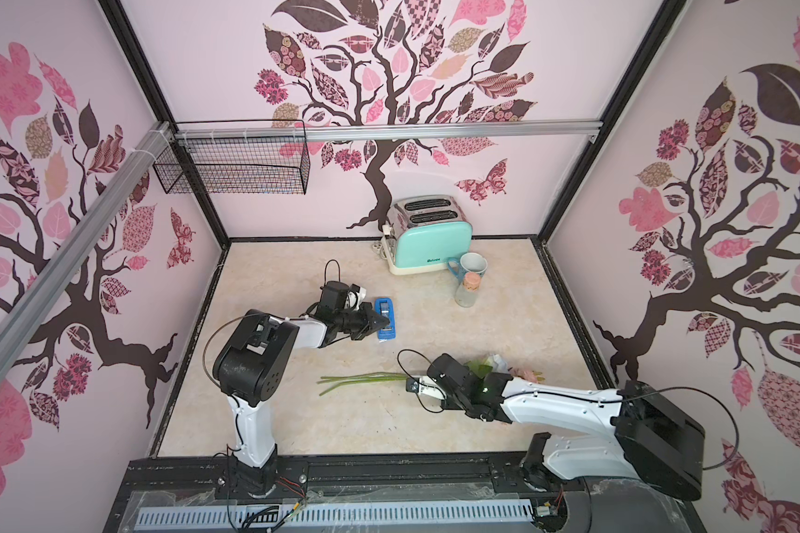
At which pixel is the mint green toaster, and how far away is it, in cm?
(421, 233), 100.4 cm
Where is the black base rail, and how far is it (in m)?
(491, 477), 0.749 m
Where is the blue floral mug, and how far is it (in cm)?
(474, 262), 105.8 cm
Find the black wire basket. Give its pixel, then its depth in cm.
(241, 158), 96.2 cm
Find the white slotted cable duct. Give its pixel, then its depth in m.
(504, 509), 0.718 m
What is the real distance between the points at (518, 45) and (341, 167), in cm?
55.5
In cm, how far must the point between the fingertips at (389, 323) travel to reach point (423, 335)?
12.2
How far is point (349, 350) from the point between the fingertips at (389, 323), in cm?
13.9
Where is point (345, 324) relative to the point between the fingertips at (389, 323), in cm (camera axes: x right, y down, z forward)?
-11.4, -1.2, -9.4
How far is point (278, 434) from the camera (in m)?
0.82
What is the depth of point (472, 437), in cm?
81.3
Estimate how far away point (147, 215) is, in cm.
85.2
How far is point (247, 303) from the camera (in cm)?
105.8
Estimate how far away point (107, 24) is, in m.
0.72
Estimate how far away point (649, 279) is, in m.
0.82
